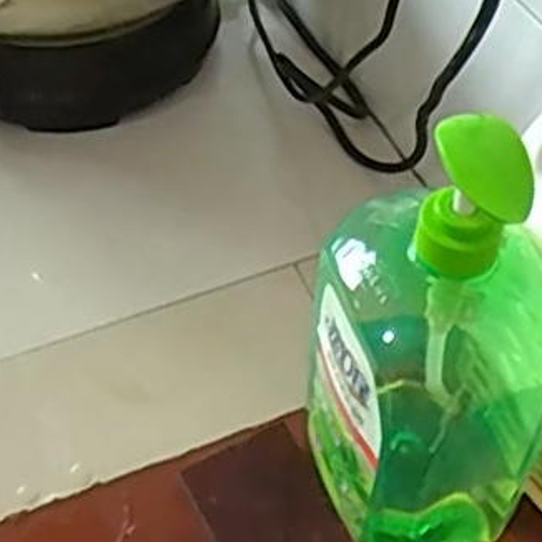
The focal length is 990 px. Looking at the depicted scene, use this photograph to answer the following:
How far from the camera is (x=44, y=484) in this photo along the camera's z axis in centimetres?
64.0

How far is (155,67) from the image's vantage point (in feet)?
2.804

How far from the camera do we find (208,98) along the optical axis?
0.886 metres

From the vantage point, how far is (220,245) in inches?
36.32

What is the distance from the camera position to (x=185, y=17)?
0.860m

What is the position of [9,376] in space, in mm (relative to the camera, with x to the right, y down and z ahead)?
(-178, 72, 669)

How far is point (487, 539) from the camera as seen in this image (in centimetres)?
58.0

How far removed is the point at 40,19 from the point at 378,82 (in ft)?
1.077

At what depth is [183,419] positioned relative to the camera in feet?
2.246

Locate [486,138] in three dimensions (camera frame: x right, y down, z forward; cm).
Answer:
(8.2, -5.1, 37.7)

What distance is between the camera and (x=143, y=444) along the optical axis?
67.1 cm

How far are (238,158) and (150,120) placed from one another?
0.293ft

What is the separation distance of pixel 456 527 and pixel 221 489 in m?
0.136

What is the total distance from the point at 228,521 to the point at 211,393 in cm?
12.3

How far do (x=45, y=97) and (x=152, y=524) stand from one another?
0.387 m

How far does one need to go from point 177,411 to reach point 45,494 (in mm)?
105

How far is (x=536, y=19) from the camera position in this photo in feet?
1.897

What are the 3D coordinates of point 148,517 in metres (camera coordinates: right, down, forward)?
(-0.074, 0.147, 0.601)
